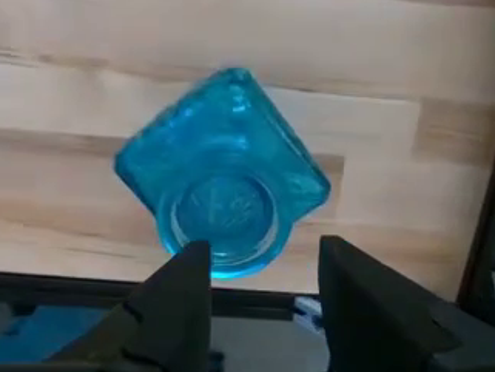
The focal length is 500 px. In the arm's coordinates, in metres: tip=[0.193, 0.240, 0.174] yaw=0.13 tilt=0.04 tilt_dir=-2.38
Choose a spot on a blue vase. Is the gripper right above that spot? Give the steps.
Blue vase: pixel (216, 165)
Going straight down, the gripper lands at: (253, 135)
Error right in the picture ≈ -0.013 m
Error up in the picture ≈ -0.006 m
Picture right, in the arm's axes = (cos(yaw), sin(yaw)) = (cos(0.13), sin(0.13)) = (0.992, 0.130)
Picture up, in the arm's axes = (-sin(yaw), cos(yaw)) = (-0.130, 0.992)
Move = error right · picture right + error up · picture up = -0.013 · (0.992, 0.130) + (-0.006) · (-0.130, 0.992) = (-0.012, -0.008) m
New position = tip + move = (0.193, 0.240) + (-0.012, -0.008) = (0.181, 0.232) m
Distance to move = √((-0.012)² + (-0.008)²) = 0.014 m
Lined up (within 0.02 m)? 0.014 < 0.02, so yes
